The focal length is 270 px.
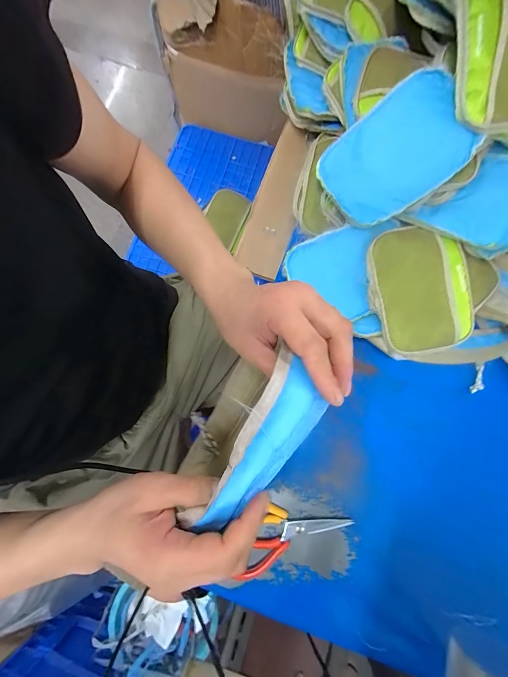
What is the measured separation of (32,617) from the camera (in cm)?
67.1

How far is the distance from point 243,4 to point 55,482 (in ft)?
3.422

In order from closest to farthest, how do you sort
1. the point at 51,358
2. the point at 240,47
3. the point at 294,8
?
the point at 51,358
the point at 294,8
the point at 240,47

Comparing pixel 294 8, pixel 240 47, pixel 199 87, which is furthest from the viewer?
pixel 199 87

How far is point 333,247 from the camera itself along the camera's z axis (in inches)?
16.84

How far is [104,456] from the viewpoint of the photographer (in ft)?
1.336

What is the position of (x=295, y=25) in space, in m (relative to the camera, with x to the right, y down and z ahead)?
(0.077, -0.556, 0.515)

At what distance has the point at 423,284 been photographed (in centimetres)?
39.2

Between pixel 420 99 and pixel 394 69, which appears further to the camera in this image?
pixel 394 69

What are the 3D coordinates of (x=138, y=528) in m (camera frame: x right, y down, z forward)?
(-0.079, 0.133, 0.187)

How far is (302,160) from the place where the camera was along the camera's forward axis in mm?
546

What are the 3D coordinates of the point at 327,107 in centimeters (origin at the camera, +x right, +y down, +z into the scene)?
(12.8, -39.2, 48.3)

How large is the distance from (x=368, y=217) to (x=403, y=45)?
0.919 feet

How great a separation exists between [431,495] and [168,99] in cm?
179.4

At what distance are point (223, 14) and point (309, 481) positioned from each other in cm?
104.5

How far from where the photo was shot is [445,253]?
38.4cm

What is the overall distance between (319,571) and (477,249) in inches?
20.25

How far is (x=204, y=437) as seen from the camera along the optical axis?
0.339 metres

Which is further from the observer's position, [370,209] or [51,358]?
[370,209]

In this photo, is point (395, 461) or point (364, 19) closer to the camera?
point (395, 461)

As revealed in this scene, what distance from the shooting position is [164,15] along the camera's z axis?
2.472ft

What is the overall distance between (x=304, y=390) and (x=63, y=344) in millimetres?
241

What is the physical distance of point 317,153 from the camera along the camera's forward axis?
0.488 meters
